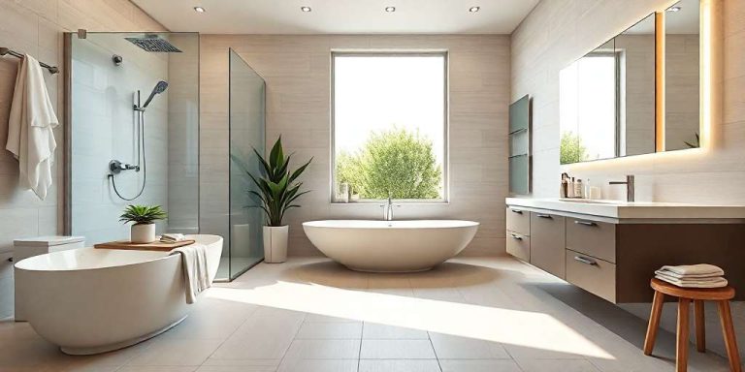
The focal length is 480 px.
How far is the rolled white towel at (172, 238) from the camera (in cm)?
332.3
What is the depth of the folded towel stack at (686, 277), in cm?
217.8
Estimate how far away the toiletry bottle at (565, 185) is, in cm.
387.9
